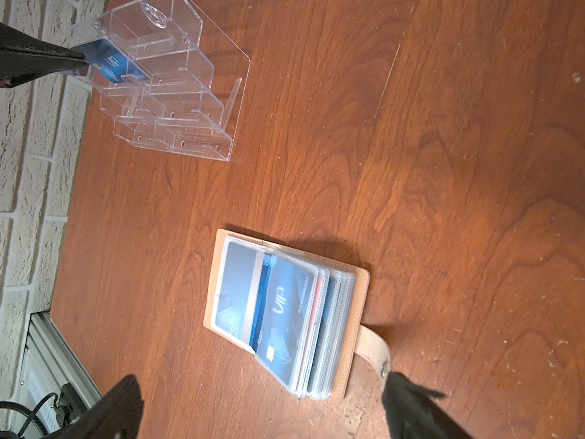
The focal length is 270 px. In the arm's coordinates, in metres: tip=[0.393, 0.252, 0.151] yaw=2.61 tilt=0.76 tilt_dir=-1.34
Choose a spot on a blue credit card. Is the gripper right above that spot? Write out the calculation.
Blue credit card: at (287, 308)
Going straight down, the gripper lands at: (361, 317)
Gap right in the picture ≈ -0.054 m
Gap up in the picture ≈ 0.003 m
Picture right, in the arm's axes = (cos(yaw), sin(yaw)) = (cos(2.61), sin(2.61)) = (-0.862, 0.507)
Picture up, in the arm's axes = (-sin(yaw), cos(yaw)) = (-0.507, -0.862)
Move = gap right × picture right + gap up × picture up = -0.054 × (-0.862, 0.507) + 0.003 × (-0.507, -0.862) = (0.045, -0.030) m
Target = tip + move = (0.393, 0.252) + (0.045, -0.030) = (0.438, 0.222) m
Length of the move = √(0.045² + (-0.030)²) = 0.054 m
Lined up (within 0.02 m)? 0.054 ≥ 0.02, so no
